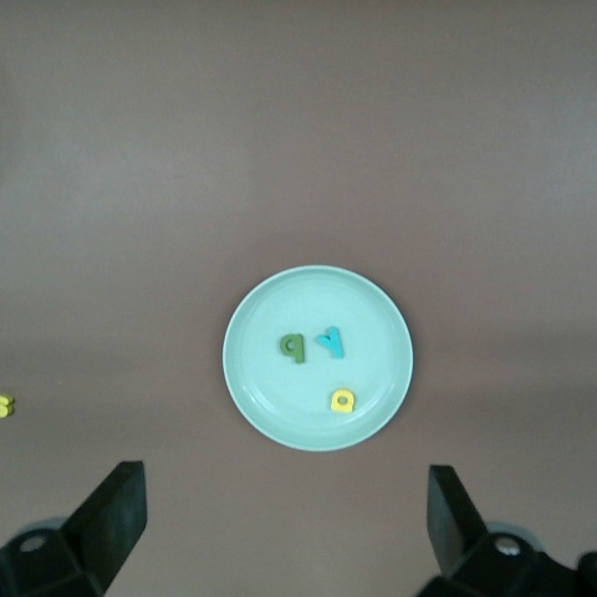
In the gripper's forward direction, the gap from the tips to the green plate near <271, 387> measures 14 inches.
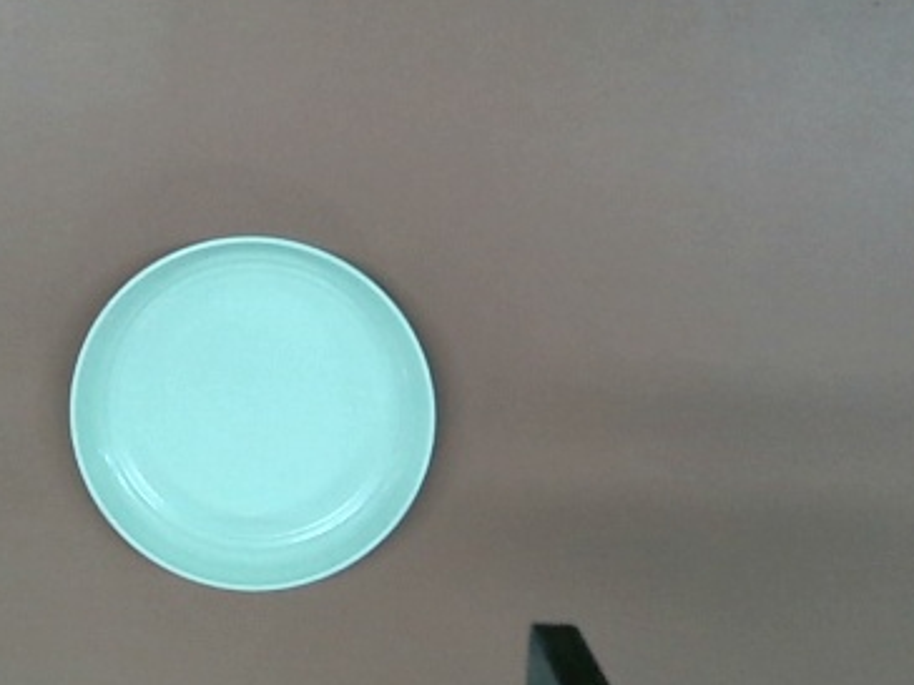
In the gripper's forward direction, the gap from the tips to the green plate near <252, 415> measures 15 inches.
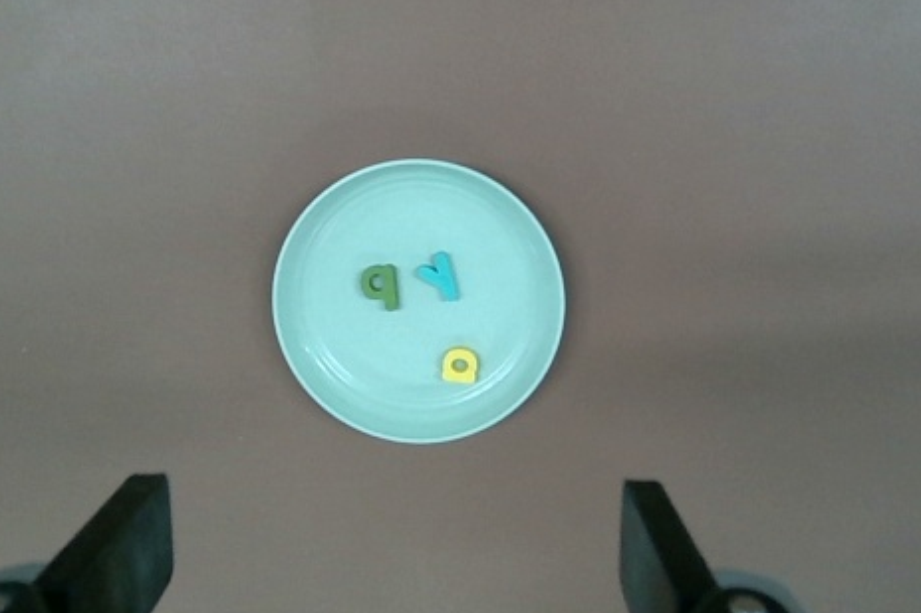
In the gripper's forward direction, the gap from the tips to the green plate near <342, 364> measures 15 inches.
